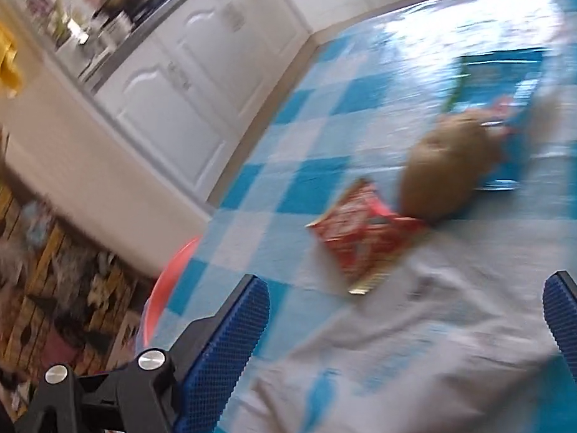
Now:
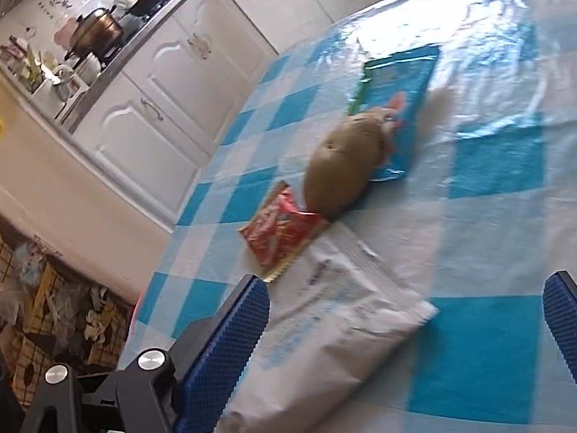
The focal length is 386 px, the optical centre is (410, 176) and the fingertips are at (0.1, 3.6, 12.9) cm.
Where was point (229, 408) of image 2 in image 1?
out of view
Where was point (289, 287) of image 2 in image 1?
[384, 301]
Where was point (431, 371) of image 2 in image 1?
[559, 402]
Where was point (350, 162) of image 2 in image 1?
[460, 166]
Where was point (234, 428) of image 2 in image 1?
out of view
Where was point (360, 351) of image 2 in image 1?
[485, 382]
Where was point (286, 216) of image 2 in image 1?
[381, 219]
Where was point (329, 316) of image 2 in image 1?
[443, 339]
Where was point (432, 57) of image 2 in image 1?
[536, 61]
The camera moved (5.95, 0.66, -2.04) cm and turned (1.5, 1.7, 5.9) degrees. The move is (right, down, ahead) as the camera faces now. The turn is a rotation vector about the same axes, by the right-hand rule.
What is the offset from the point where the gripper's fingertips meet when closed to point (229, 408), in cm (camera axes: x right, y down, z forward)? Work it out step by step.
Match in image 1: out of view, so can't triangulate
Depth ≈ 16.1 cm
Right of the camera ≈ -9.6 cm
Down from the camera ≈ 12.4 cm
From the fingertips = (right, down, depth) - fingertips = (-9.6, 12.4, 16.1) - (0.1, 3.6, 12.9) = (-9.7, 8.8, 3.2) cm
If I closed now, would that point be between the fingertips? no
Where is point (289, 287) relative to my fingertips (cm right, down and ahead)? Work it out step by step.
Match in image 1: (384, 301)
Lens distortion: too large to triangulate
Depth ≈ 21.2 cm
Right of the camera ≈ -7.1 cm
Down from the camera ≈ 6.5 cm
From the fingertips = (right, down, depth) - fingertips = (-7.1, 6.5, 21.2) - (0.1, 3.6, 12.9) = (-7.2, 2.9, 8.3) cm
If I closed now, would that point be between the fingertips? no
